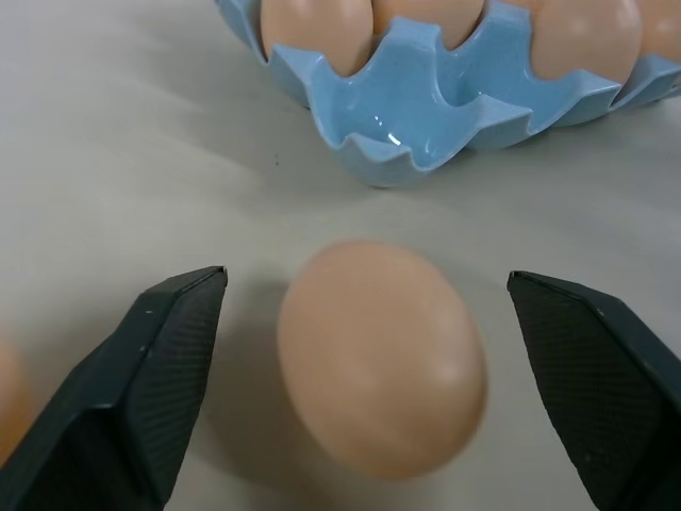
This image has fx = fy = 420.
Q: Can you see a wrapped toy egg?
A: no
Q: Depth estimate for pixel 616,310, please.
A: roughly 71 millimetres
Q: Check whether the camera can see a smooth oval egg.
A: yes
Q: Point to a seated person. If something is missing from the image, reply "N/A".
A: N/A
